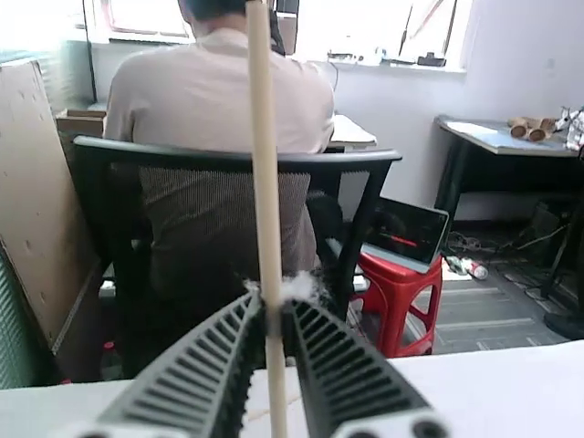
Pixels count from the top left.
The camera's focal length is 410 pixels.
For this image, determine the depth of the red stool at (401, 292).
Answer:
The red stool at (401, 292) has a depth from the camera of 4.3 ft.
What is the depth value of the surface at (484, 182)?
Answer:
The depth at the surface at (484, 182) is 7.6 ft.
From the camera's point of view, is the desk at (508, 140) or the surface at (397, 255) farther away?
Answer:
Of the surface at (397, 255) and the desk at (508, 140), the more remote from the camera is the desk at (508, 140).
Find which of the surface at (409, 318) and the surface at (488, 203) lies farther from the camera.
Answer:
Between the surface at (409, 318) and the surface at (488, 203), the one lying at greater depth is the surface at (488, 203).
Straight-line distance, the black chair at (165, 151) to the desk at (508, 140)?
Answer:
The real-world distance between the black chair at (165, 151) and the desk at (508, 140) is approximately 5.8 ft.
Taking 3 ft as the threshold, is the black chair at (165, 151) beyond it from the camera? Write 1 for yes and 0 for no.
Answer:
0
